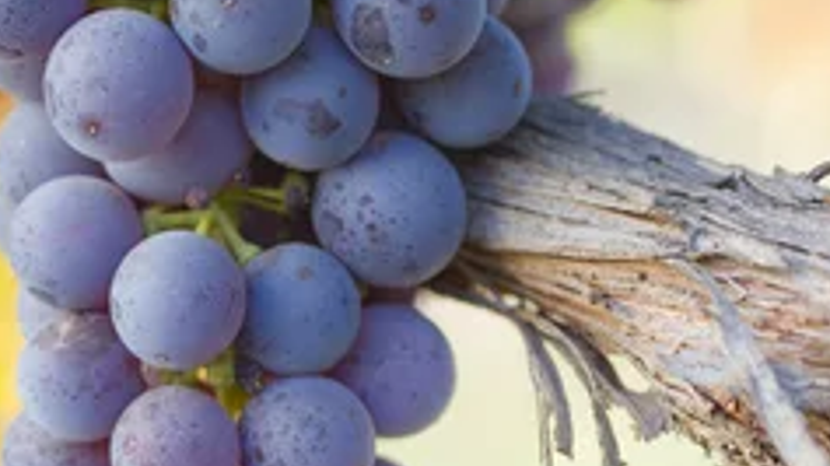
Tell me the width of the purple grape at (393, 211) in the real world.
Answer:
0.6 inches.
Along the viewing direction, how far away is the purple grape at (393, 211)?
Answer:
12.7 inches.
